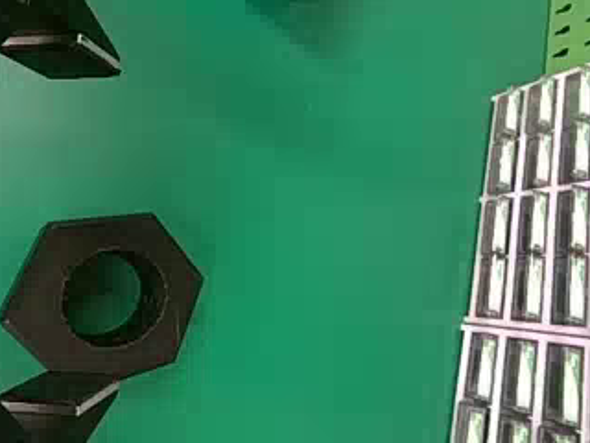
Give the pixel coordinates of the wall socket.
wall socket not visible

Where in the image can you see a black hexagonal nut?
(x=39, y=296)

